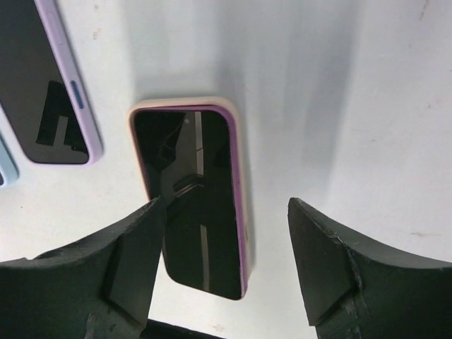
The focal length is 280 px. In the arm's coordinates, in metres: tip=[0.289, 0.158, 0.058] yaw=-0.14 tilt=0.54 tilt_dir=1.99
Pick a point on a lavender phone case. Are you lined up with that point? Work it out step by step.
Lavender phone case: pixel (52, 27)
Where the gripper would land: (239, 183)
Offset right in the picture: about -0.118 m
Offset up in the picture: about 0.087 m
Picture right, in the arm's axes = (cos(yaw), sin(yaw)) = (cos(-0.14), sin(-0.14)) = (0.990, -0.140)
Picture up, in the arm's axes = (-sin(yaw), cos(yaw)) = (0.140, 0.990)
Move = offset right * picture right + offset up * picture up = -0.118 * (0.990, -0.140) + 0.087 * (0.140, 0.990) = (-0.105, 0.103) m
Goal = tip + move = (0.289, 0.158) + (-0.105, 0.103) = (0.184, 0.261) m
Distance to move = sqrt((-0.105)^2 + 0.103^2) = 0.147 m
Lined up (within 0.02 m)? 0.147 >= 0.02, so no
